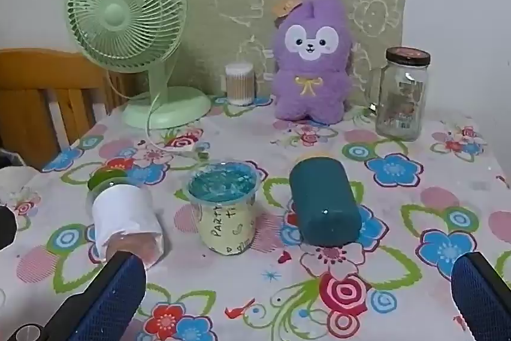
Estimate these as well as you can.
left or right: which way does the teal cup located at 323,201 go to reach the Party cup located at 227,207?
left

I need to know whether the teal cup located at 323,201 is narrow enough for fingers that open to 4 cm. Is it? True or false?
false

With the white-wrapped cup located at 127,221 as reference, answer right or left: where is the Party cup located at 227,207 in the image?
right

